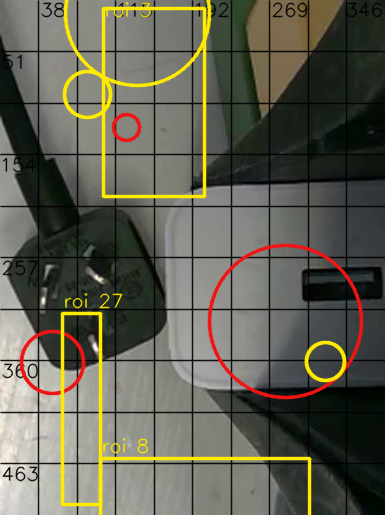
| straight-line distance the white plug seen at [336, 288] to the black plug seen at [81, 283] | 0.082 meters. |
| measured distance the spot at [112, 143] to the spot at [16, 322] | 0.055 meters. |
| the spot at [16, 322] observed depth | 0.198 meters. |
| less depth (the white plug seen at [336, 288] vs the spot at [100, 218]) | The white plug seen at [336, 288]. |
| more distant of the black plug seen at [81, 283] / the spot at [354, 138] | The black plug seen at [81, 283]. |
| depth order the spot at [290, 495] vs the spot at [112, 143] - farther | The spot at [112, 143]. |
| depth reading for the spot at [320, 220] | 0.116 meters. |
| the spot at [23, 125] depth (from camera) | 0.190 meters. |
